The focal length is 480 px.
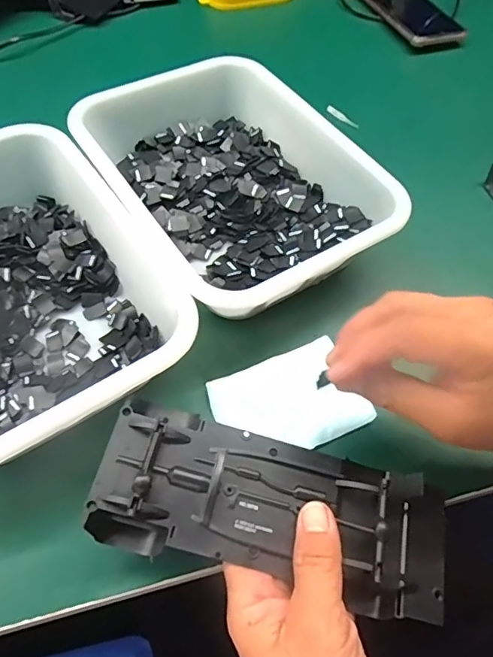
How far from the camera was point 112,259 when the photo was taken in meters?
0.362

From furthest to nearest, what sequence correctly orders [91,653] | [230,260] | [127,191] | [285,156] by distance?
[91,653]
[285,156]
[230,260]
[127,191]

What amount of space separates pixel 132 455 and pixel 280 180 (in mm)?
274

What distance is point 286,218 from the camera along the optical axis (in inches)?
16.09

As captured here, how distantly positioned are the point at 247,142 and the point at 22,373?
0.282 m

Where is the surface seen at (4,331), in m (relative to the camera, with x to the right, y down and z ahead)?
(-0.167, 0.002, 0.332)

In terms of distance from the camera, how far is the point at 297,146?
0.426 metres

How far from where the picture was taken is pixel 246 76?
0.441 metres

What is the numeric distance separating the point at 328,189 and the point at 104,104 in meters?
0.204

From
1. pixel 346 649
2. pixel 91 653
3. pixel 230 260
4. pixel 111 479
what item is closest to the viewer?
pixel 346 649

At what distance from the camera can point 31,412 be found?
29.7 centimetres

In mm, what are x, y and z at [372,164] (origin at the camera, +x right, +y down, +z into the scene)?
(97, -127, 372)

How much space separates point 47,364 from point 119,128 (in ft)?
0.726

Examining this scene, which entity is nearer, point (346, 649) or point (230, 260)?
point (346, 649)

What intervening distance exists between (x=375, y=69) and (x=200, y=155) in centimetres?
35.7

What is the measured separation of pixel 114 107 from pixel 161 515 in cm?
34.0

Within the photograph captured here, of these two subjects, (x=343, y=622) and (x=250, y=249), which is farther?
(x=250, y=249)

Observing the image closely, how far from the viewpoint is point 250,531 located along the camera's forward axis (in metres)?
0.252

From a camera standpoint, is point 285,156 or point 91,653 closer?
point 285,156

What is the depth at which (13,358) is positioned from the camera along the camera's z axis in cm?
32.1

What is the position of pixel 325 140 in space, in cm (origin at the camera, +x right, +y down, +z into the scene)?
(6.5, -15.4, 39.7)

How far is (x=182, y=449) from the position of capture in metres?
0.264

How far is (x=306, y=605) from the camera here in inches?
8.52
